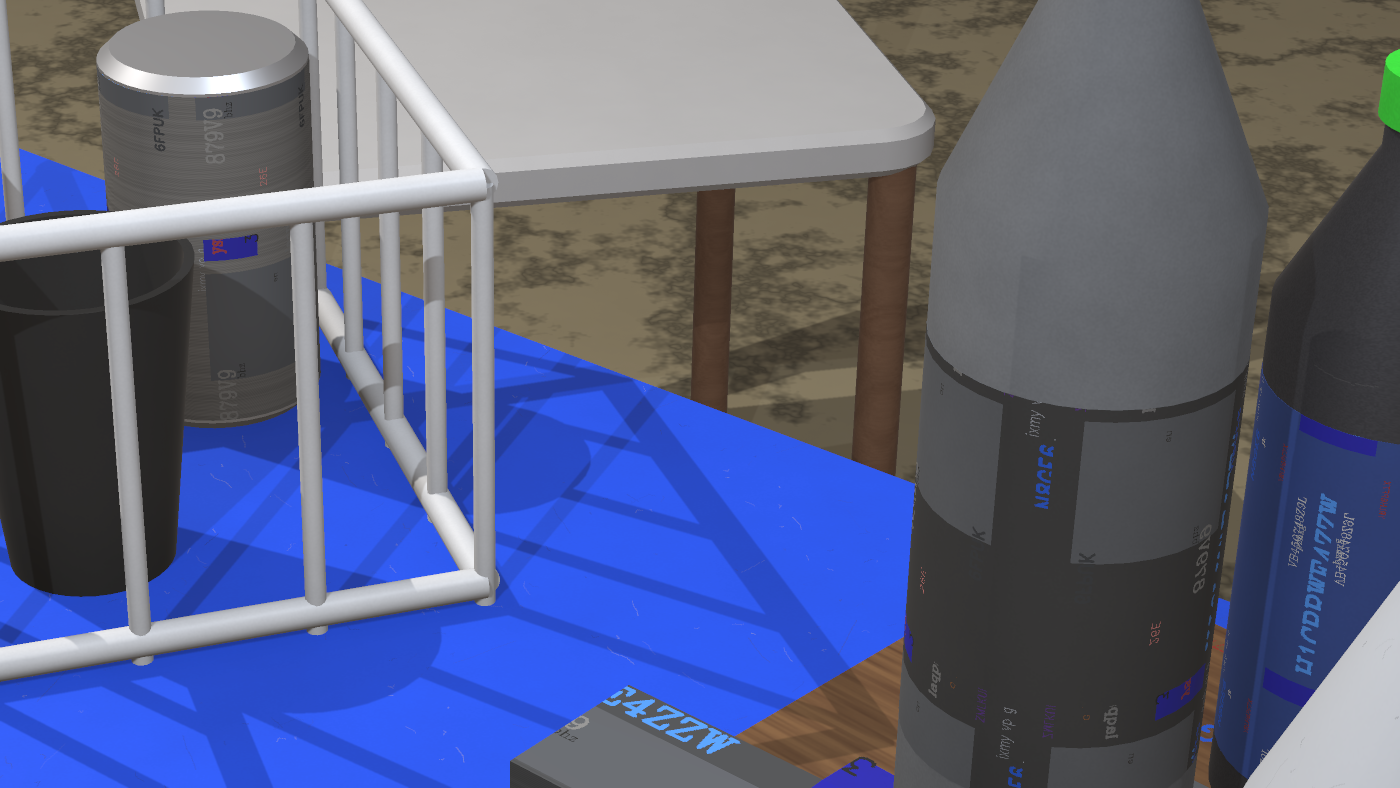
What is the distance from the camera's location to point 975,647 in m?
0.69

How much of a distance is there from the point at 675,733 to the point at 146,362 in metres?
0.20

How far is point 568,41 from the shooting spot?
1.79 meters

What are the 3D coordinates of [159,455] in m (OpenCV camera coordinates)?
(-0.156, 0.018, 0.841)

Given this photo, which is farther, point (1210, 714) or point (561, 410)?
point (561, 410)

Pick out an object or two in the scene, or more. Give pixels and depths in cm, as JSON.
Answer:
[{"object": "cup", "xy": [76, 412], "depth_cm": 81.7}]

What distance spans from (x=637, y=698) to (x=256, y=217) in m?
0.16

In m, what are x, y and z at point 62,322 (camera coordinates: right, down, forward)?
(-0.175, -0.020, 0.800)

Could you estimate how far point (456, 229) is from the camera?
103.87 inches

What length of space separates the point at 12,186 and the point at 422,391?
150 mm

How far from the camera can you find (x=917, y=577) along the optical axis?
708 mm

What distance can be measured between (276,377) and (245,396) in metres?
0.01

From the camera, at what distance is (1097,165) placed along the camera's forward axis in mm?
636

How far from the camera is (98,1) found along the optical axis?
3.13 meters

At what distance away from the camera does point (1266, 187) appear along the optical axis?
2.77 metres

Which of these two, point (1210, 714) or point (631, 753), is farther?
point (1210, 714)

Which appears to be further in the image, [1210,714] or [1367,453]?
[1210,714]

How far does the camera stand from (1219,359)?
25.94 inches
